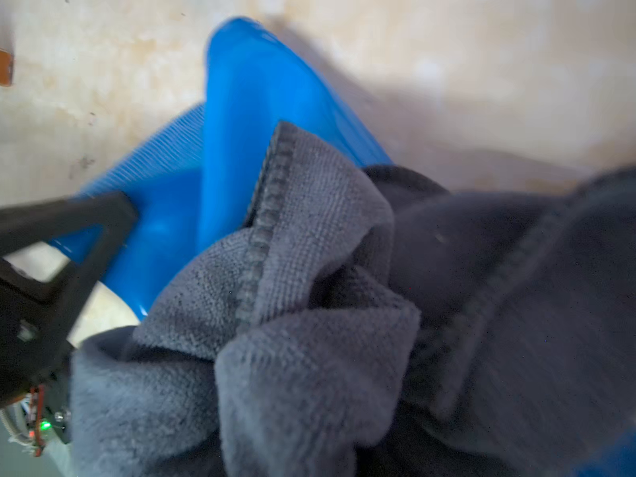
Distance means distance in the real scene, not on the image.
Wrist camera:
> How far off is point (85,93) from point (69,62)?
Around 5.0 cm
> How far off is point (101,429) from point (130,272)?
Around 7.8 cm
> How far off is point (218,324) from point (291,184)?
Around 4.3 cm
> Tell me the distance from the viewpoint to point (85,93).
Around 25.3 cm
